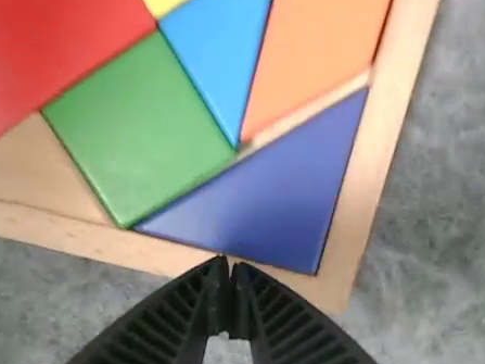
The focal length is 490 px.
1. For my lab report, what is the width of the green square?
Options: 3.8 cm | 1.7 cm | 2.5 cm
3.8 cm
2. dist the green square at (138, 129) to the small light-blue triangle at (215, 32)?
Options: 1.9 cm | 3.2 cm | 5.4 cm
3.2 cm
